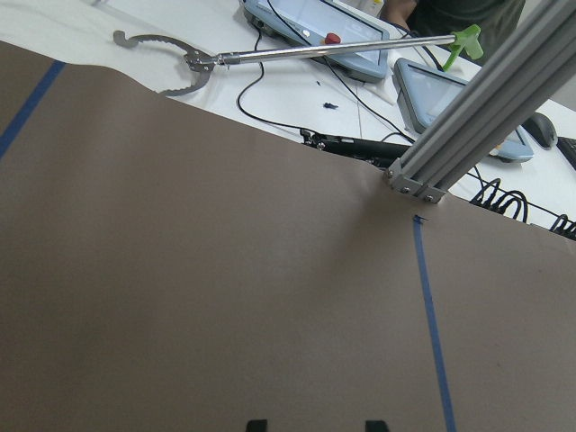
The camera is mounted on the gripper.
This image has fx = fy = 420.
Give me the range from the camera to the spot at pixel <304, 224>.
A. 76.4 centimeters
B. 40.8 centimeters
B. 40.8 centimeters
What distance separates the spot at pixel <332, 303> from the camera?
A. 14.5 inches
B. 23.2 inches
A. 14.5 inches
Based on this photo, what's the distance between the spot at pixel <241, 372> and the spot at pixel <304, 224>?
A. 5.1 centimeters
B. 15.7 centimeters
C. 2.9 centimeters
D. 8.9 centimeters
B. 15.7 centimeters
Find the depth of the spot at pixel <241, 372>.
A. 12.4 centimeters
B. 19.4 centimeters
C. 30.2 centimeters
C. 30.2 centimeters
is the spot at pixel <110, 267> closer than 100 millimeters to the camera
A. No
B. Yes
A. No
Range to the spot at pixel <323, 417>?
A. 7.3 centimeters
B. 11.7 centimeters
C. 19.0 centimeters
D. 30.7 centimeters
D. 30.7 centimeters
